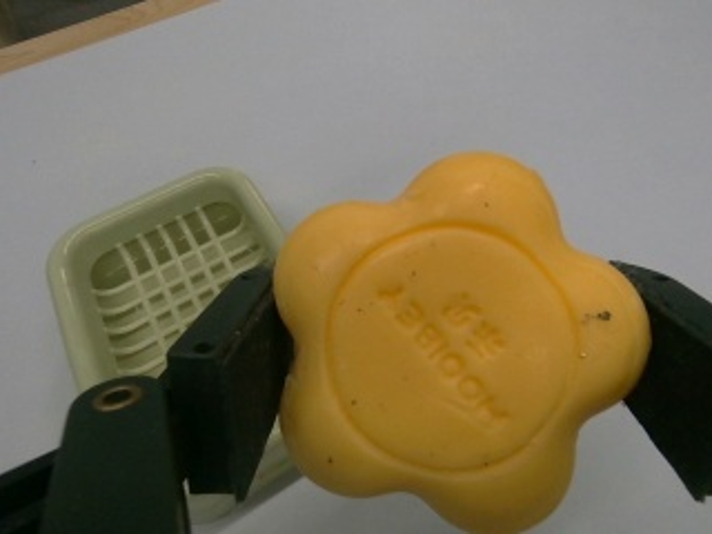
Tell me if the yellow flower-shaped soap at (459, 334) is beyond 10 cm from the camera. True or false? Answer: False.
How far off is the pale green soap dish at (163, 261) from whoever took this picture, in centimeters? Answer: 21.0 cm.
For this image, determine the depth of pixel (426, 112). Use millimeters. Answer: I'd say 265 mm.
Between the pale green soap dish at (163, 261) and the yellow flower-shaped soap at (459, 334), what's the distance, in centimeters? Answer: Approximately 17.0 cm.
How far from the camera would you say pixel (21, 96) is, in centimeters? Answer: Roughly 30.5 cm from the viewpoint.
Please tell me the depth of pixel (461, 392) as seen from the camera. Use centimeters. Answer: The camera is 6.9 cm from pixel (461, 392).
